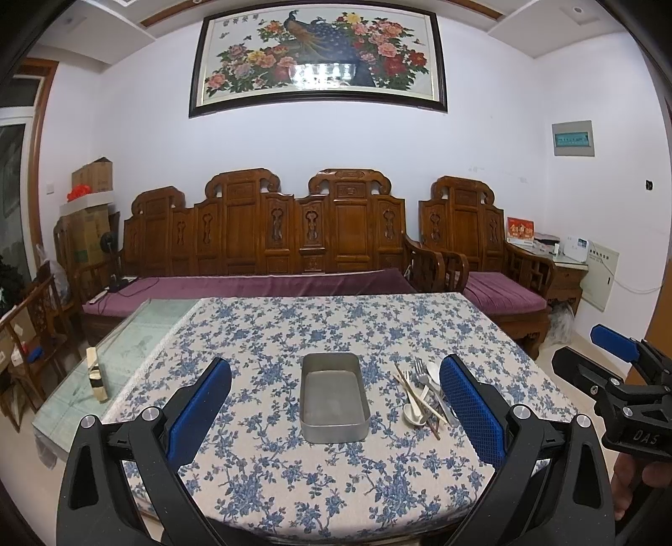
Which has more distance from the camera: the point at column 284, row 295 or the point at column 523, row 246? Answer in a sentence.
Comparing how far the point at column 523, row 246 and the point at column 284, row 295 are from the camera, the farther is the point at column 523, row 246.

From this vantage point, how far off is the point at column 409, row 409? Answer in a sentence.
Along the camera's viewing axis, the point at column 409, row 409 is 0.44 m out.

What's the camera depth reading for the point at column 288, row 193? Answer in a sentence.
Judging by eye, the point at column 288, row 193 is 1.58 m from the camera.

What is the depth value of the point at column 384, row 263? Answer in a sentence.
The scene depth at the point at column 384, row 263 is 1.61 m.

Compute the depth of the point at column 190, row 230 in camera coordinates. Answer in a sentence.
The camera sees the point at column 190, row 230 at a depth of 1.54 m.

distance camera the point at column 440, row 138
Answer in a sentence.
The distance from the camera to the point at column 440, row 138 is 1.46 m.

